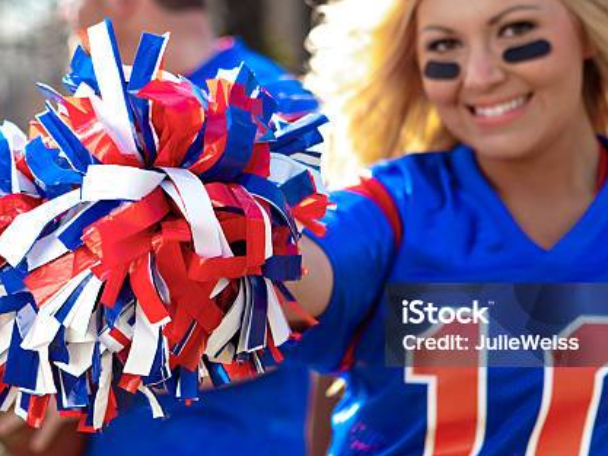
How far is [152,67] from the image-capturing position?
159 centimetres

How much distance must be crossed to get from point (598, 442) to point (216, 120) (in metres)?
0.88

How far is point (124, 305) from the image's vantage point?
5.09ft

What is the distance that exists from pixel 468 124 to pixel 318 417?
3.24 ft

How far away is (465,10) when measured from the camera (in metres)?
2.19

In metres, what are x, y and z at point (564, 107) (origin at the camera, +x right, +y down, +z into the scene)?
(0.47, -0.22, 2.25)

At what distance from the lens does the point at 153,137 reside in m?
1.56

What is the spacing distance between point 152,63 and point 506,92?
0.81m

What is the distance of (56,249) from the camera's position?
5.08 ft

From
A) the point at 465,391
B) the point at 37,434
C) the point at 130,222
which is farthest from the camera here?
the point at 37,434

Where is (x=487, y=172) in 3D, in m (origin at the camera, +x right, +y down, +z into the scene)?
(0.33, -0.10, 2.28)

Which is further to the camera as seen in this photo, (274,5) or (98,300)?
(274,5)

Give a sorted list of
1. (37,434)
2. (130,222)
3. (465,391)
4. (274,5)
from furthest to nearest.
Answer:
(274,5) → (37,434) → (465,391) → (130,222)

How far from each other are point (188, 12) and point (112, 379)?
76.1 inches

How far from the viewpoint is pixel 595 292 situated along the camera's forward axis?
2088mm

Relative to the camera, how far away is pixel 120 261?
1511 mm

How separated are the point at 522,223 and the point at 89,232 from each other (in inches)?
36.8

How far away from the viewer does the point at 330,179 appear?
2633mm

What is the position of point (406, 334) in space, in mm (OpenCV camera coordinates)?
(170, 177, 2096)

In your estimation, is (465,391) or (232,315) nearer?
(232,315)

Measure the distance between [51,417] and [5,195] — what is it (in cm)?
161

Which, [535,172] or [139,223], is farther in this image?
[535,172]

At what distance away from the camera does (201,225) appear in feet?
4.97
